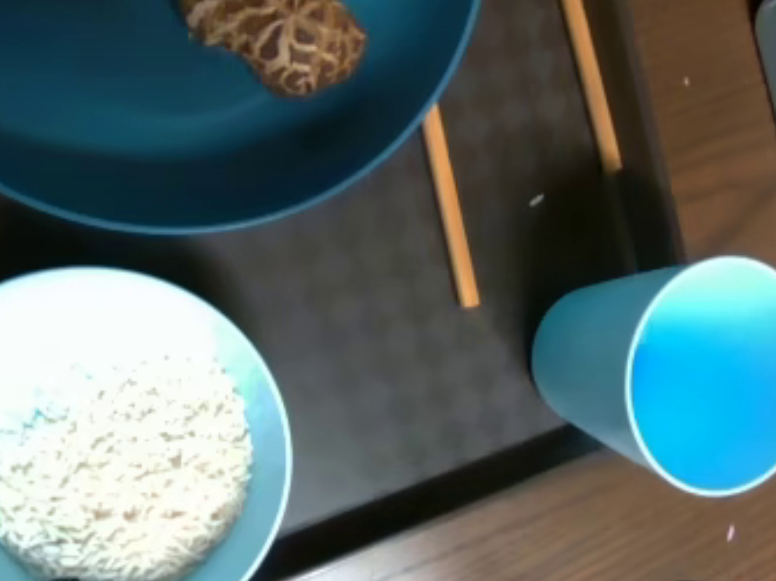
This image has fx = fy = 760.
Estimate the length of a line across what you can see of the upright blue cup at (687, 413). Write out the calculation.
Physical span: about 7.7 cm
Edge pixels: (656, 269), (706, 496)
Span in the image = sqrt((706 - 656)^2 + (496 - 269)^2) = 232 px
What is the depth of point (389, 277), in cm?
29.2
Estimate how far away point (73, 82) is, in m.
0.25
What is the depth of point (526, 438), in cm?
31.4
